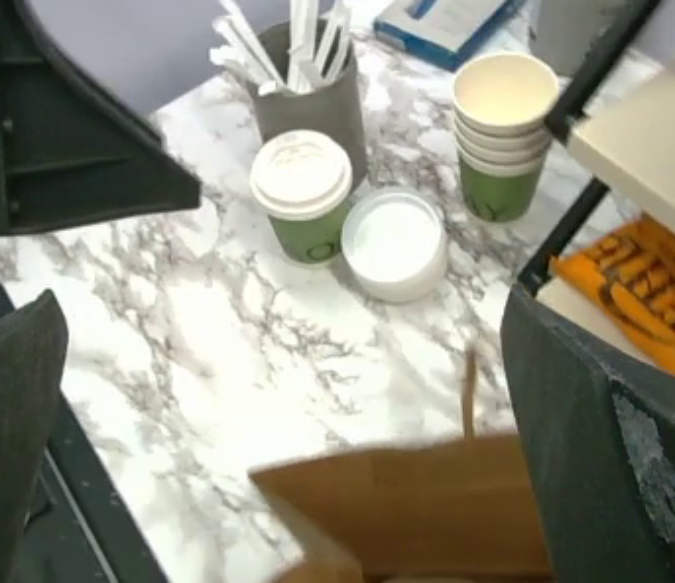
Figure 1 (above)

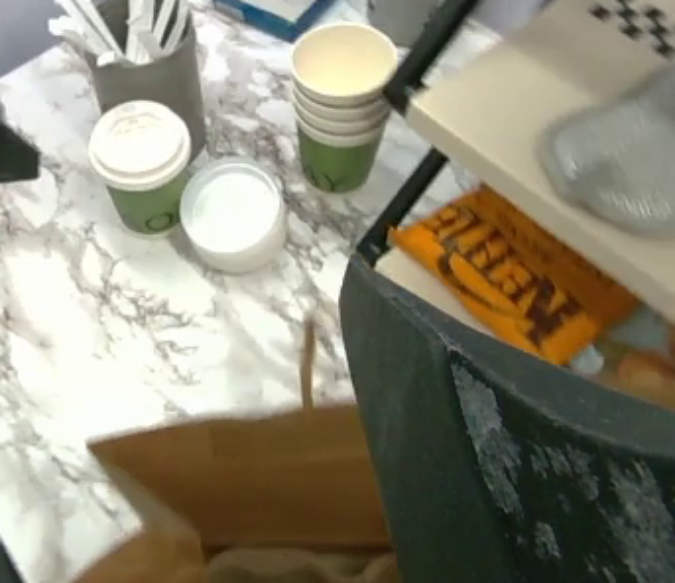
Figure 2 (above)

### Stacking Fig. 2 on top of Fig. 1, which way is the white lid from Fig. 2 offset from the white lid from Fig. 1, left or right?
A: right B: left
B

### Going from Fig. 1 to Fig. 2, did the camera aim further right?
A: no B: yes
B

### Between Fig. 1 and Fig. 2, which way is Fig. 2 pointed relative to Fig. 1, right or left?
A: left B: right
B

